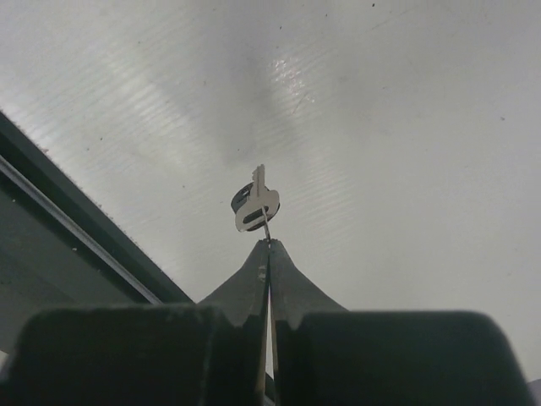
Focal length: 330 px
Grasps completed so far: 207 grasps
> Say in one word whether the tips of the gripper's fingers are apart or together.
Together
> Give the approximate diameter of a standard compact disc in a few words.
About 12 centimetres
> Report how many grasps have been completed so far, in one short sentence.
207 grasps have been completed so far.
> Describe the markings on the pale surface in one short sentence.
It has faint parallel streaks and a scattering of small dark specks.
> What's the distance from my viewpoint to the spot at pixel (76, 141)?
0.188 meters
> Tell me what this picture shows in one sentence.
A dark two-fingered gripper points at a small metal key with a dark rounded piece behind it, over a pale surface with a dark edge on the left.
